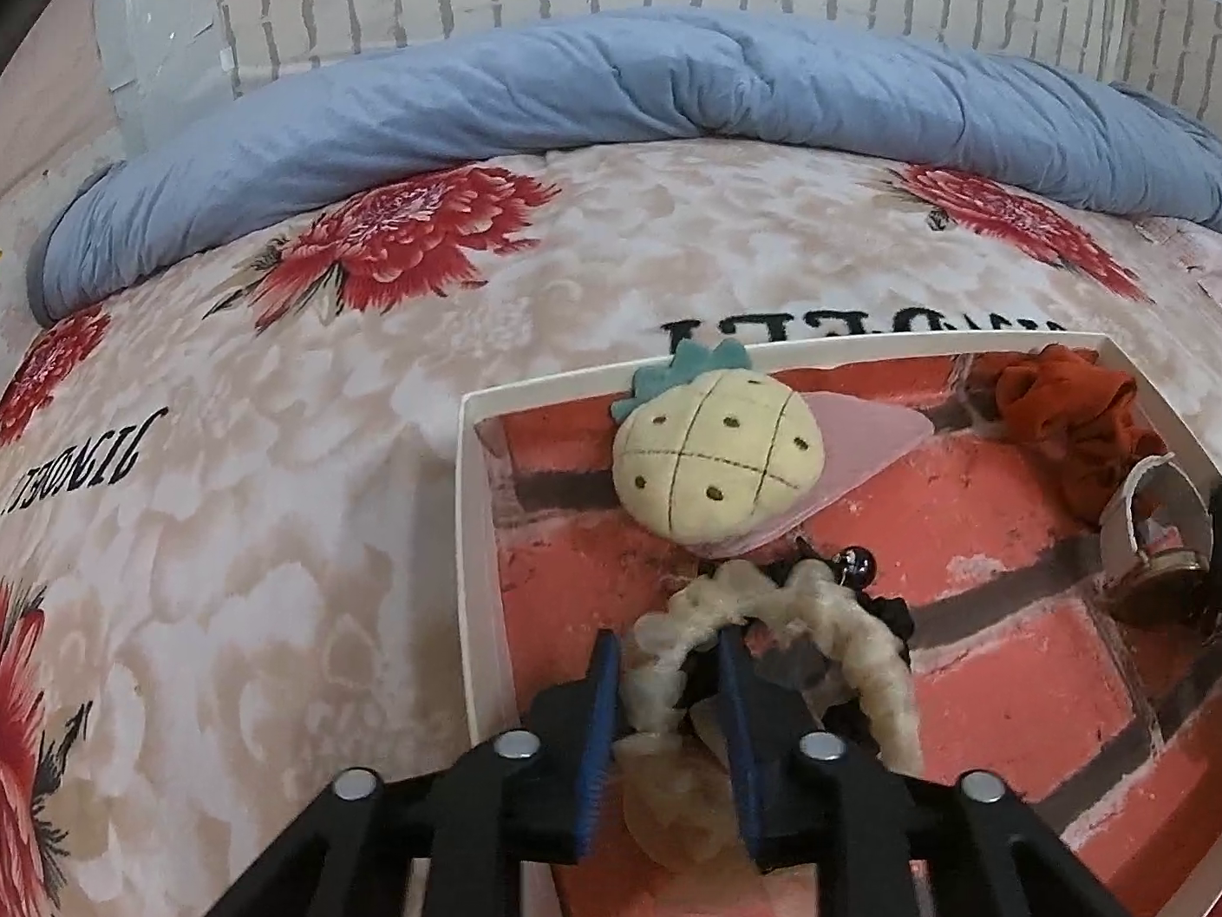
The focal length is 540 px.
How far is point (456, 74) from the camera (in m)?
0.355
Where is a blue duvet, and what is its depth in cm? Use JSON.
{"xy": [347, 127], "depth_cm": 34.8}
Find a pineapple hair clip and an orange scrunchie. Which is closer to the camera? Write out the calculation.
Pineapple hair clip: pixel (722, 456), depth ≈ 13.9 cm
Orange scrunchie: pixel (1055, 393), depth ≈ 16.6 cm
Compare the depths: 13.9 < 16.6
Answer: pineapple hair clip
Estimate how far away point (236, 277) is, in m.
0.323
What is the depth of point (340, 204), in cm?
39.2
